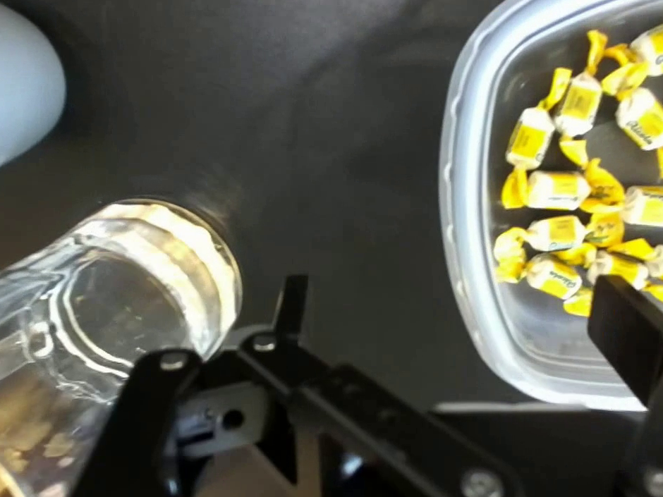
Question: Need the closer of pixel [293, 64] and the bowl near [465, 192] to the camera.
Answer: the bowl near [465, 192]

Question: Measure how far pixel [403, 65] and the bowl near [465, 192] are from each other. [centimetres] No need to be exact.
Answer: around 7 centimetres

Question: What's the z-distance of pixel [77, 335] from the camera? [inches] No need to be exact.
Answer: around 10 inches

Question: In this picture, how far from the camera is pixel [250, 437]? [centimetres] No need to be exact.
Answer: around 12 centimetres

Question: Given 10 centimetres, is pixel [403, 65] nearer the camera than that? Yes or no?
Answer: no

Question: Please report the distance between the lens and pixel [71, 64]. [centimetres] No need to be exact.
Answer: around 25 centimetres

